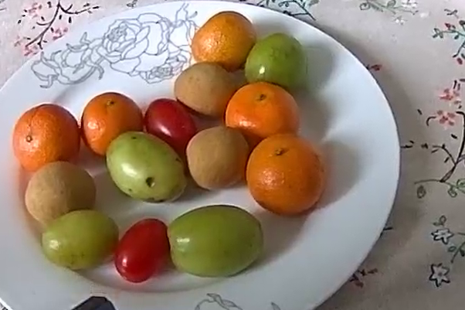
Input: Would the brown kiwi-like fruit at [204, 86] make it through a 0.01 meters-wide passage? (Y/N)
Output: N
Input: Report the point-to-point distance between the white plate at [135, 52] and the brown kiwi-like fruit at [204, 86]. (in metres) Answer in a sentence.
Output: The distance of the white plate at [135, 52] from the brown kiwi-like fruit at [204, 86] is about 0.068 meters.
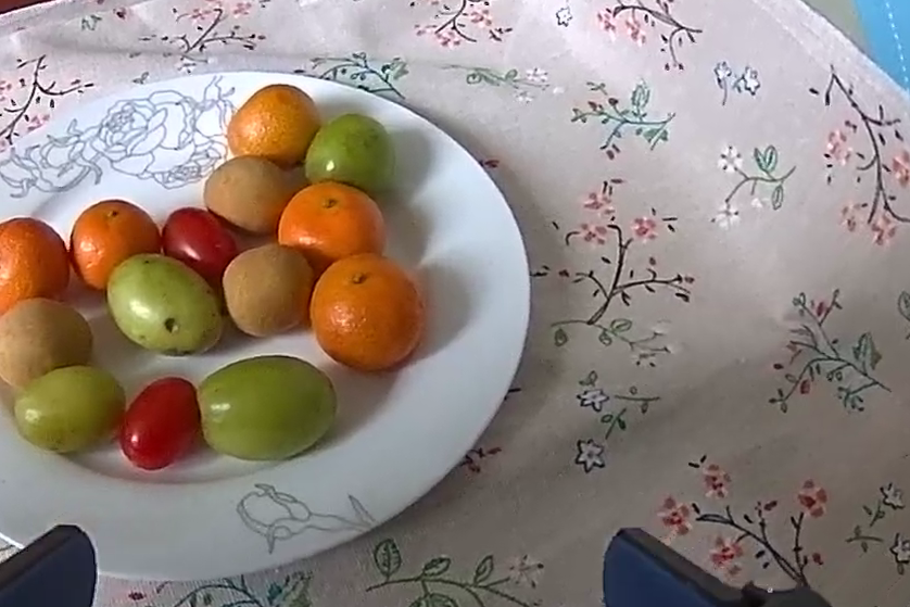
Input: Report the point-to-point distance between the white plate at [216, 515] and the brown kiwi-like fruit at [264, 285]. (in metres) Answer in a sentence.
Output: The distance of the white plate at [216, 515] from the brown kiwi-like fruit at [264, 285] is about 0.068 meters.
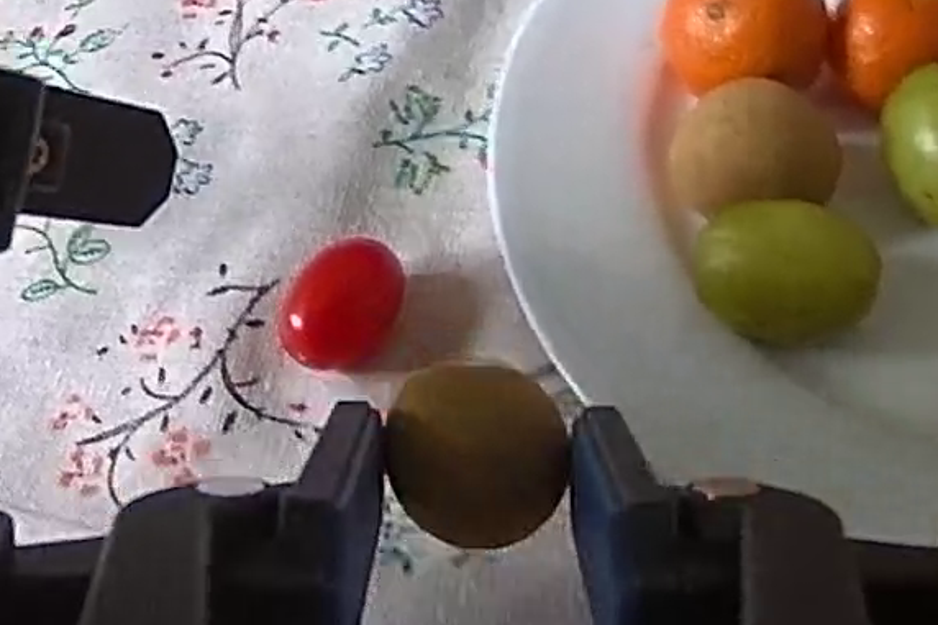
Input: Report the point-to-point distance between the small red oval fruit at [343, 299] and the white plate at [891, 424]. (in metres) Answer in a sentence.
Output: The distance of the small red oval fruit at [343, 299] from the white plate at [891, 424] is about 0.097 meters.
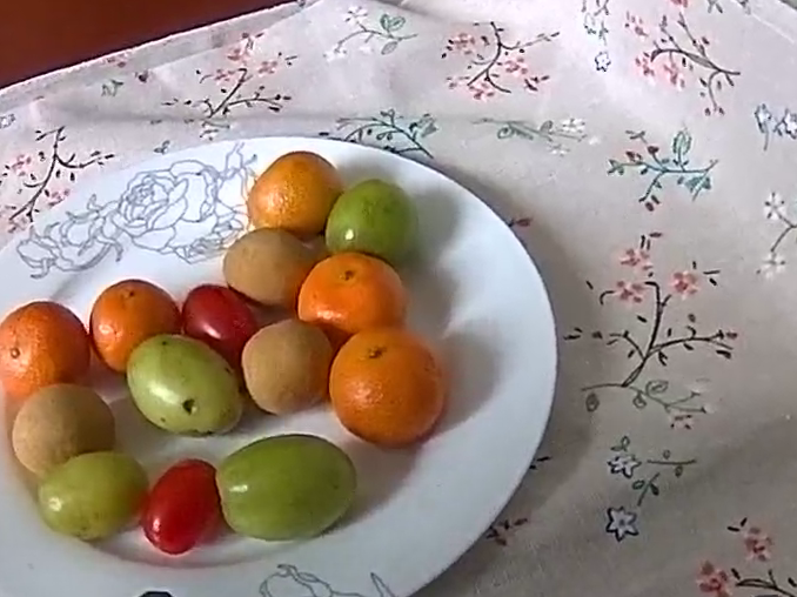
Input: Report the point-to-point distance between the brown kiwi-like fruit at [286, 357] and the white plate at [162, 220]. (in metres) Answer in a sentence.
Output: The distance of the brown kiwi-like fruit at [286, 357] from the white plate at [162, 220] is about 0.103 meters.
